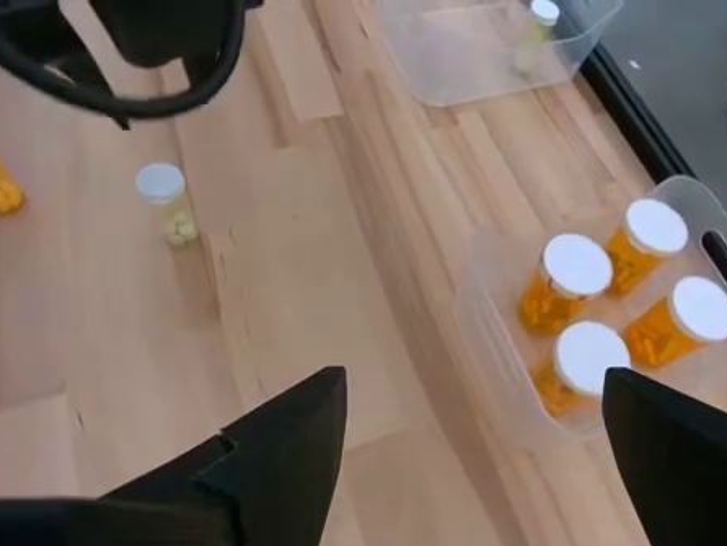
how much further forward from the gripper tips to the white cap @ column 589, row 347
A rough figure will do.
Approximately 0.19 m.
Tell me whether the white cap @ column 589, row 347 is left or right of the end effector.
Right.
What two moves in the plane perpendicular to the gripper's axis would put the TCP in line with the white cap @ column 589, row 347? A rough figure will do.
0.08 m right, 0.08 m down.
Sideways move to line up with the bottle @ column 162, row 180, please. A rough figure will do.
0.17 m left.
